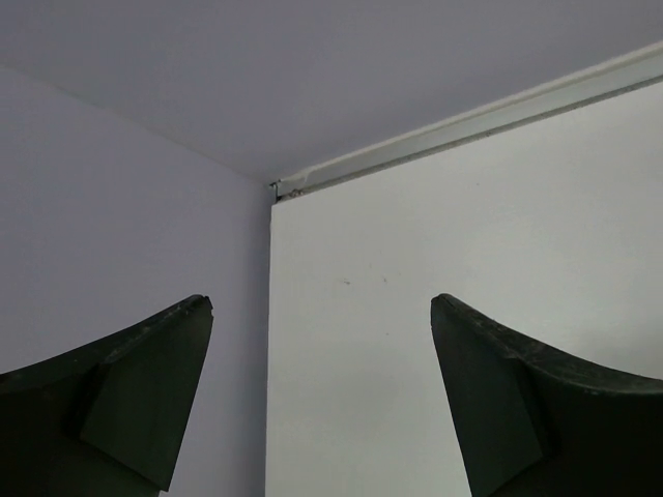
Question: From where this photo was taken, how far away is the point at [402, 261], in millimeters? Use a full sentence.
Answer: Looking through the camera, the point at [402, 261] is about 450 millimeters away.

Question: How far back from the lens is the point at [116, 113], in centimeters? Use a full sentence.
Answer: The point at [116, 113] lies at roughly 44.7 centimeters from the camera.

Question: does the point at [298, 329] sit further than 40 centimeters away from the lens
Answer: yes

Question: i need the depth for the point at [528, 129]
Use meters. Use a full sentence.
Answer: The point at [528, 129] is at a depth of 0.400 meters.

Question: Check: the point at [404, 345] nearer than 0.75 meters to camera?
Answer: yes

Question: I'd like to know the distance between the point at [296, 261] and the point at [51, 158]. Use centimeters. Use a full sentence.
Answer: The point at [296, 261] and the point at [51, 158] are 29.0 centimeters apart.

